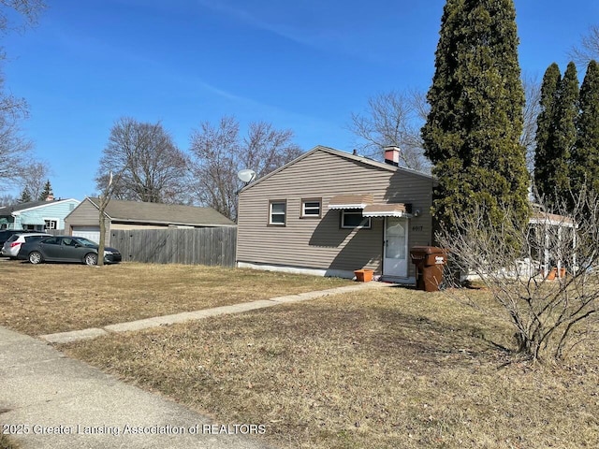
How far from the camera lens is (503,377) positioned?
4.63 metres

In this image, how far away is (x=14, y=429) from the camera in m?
3.40

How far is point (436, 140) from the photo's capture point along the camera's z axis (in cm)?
1217

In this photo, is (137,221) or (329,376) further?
(137,221)

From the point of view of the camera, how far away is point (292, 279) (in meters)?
15.0

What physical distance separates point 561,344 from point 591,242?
1220 mm

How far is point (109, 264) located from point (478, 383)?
70.3ft

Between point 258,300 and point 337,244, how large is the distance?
6.01m

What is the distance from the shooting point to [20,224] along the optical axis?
43.4m

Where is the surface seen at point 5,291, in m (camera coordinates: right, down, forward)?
(-7.23, 1.64, 11.02)

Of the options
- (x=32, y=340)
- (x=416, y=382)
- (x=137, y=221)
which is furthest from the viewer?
(x=137, y=221)

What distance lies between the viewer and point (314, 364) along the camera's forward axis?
16.4 feet

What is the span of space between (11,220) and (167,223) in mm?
21991

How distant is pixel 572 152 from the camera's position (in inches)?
764

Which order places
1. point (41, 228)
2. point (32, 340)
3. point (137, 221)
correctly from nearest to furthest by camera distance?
point (32, 340)
point (137, 221)
point (41, 228)

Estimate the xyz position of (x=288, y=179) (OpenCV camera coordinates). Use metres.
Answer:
(-0.42, -1.76, 17.38)

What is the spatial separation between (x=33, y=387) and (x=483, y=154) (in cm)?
1079

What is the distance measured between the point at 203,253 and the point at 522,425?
62.1ft

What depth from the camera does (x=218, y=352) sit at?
5480mm

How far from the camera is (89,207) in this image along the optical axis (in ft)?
106

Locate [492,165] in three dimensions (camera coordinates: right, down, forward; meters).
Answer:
(4.96, -1.53, 11.53)

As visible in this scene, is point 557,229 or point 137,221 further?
point 137,221
